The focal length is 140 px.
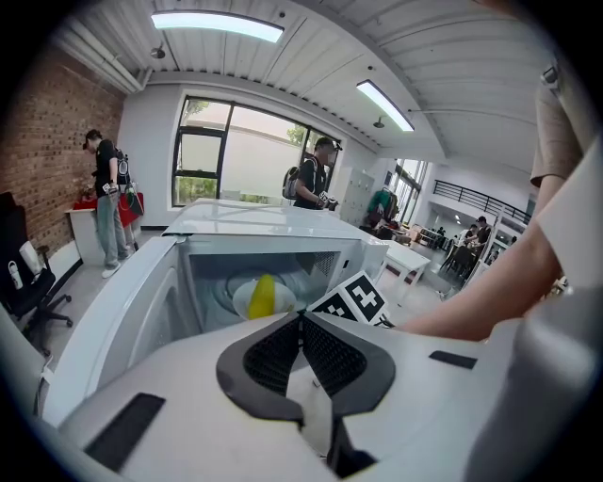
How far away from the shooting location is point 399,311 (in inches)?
65.34

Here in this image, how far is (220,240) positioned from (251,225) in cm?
6.2

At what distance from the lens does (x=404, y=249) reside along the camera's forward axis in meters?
1.569

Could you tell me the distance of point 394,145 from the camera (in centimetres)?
295.8

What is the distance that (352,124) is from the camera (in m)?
2.691

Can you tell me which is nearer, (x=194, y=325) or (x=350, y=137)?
(x=194, y=325)

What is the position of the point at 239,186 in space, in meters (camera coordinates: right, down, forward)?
(-1.292, -1.210, 2.776)

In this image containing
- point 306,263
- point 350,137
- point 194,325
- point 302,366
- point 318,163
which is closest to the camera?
point 194,325

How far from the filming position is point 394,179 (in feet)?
14.548

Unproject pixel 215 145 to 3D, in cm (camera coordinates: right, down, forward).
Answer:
(-165.6, -191.3, 220.4)

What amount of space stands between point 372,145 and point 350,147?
77.3 centimetres

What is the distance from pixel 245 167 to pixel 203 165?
854mm

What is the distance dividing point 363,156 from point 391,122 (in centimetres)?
131.7

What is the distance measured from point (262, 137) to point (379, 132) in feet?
8.818

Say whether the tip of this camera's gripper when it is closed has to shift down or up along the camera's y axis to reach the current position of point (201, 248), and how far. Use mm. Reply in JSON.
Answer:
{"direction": "up", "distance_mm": 48}

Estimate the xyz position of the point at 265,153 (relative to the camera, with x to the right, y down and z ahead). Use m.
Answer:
(-0.758, -1.922, 2.708)

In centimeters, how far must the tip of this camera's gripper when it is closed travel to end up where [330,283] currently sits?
24.1

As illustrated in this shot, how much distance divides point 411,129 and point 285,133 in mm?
2444

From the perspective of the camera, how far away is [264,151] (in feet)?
8.756

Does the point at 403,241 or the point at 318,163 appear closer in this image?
the point at 318,163

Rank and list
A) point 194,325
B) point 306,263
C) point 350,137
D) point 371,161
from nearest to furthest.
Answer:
point 194,325 → point 306,263 → point 350,137 → point 371,161

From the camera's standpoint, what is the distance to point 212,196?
2.594 m

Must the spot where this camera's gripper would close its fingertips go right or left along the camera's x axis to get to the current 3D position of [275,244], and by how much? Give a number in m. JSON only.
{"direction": "left", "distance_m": 0.047}

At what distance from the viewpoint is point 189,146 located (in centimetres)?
199.9

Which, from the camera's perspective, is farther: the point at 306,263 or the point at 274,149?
the point at 274,149

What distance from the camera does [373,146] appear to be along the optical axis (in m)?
3.279

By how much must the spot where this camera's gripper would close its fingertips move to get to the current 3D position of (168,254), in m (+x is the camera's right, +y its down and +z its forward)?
(-0.147, -0.042, 0.008)
